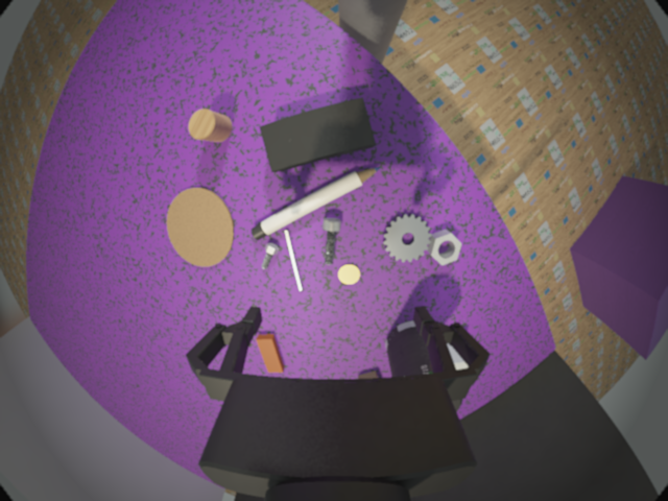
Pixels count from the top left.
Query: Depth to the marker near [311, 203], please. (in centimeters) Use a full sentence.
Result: The estimated depth of the marker near [311, 203] from the camera is 25 cm.
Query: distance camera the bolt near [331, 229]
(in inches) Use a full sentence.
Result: The range from the camera to the bolt near [331, 229] is 10 in.
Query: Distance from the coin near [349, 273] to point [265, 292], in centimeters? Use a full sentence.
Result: From point [265, 292] to the coin near [349, 273] it is 10 cm.
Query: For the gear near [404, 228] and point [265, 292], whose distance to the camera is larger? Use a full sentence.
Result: Comparing point [265, 292] and the gear near [404, 228], the more distant object is point [265, 292].
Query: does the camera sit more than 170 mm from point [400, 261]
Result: Yes
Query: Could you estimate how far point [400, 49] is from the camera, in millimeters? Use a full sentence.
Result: From where the picture was taken, point [400, 49] is about 812 mm away.
